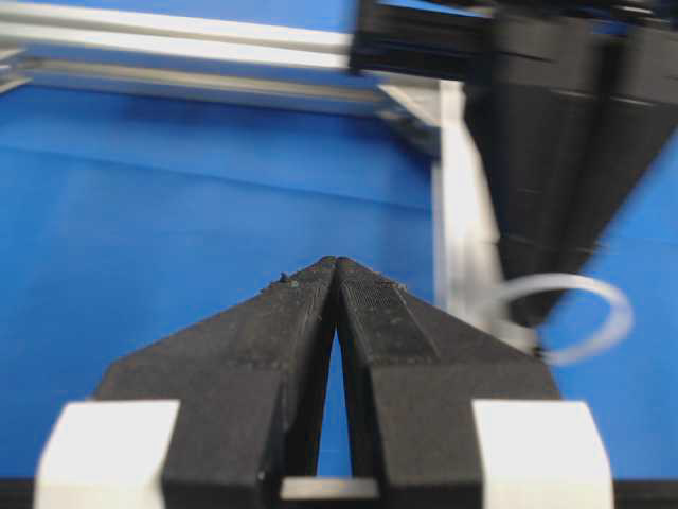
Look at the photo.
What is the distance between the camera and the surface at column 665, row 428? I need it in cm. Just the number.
25.6
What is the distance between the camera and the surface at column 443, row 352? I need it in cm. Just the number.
8.2
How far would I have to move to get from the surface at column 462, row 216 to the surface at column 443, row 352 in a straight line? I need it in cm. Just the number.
21.2
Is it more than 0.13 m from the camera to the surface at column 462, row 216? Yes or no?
yes
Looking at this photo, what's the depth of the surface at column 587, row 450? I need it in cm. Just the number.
6.3
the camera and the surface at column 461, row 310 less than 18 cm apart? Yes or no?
no
